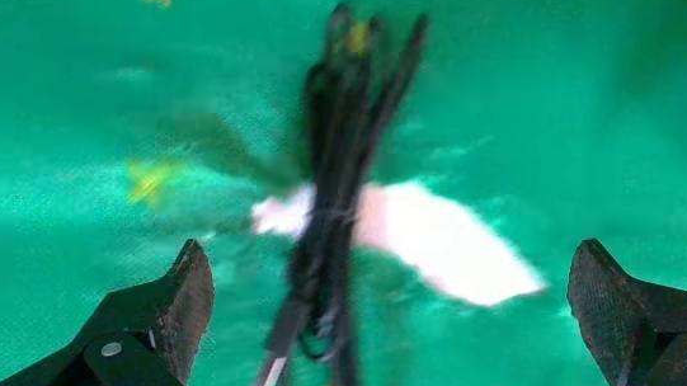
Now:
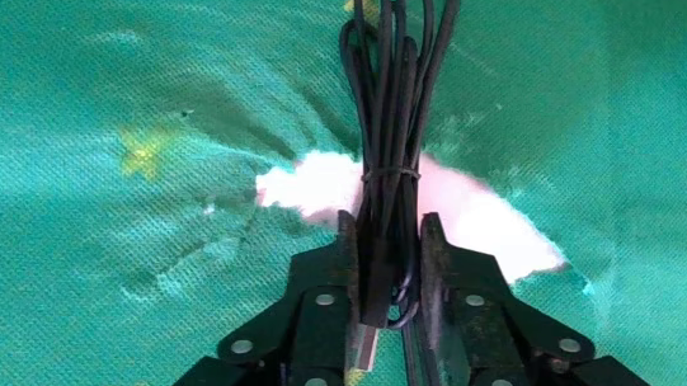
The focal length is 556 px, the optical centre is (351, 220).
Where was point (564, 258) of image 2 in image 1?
[546, 282]
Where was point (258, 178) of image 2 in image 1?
[254, 207]
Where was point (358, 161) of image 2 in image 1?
hidden
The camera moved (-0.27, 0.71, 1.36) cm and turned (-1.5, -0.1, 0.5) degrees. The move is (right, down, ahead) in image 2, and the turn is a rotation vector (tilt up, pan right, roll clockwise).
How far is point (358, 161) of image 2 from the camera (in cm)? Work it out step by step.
In image 1: hidden, so can't triangulate
Depth ≈ 19.6 cm
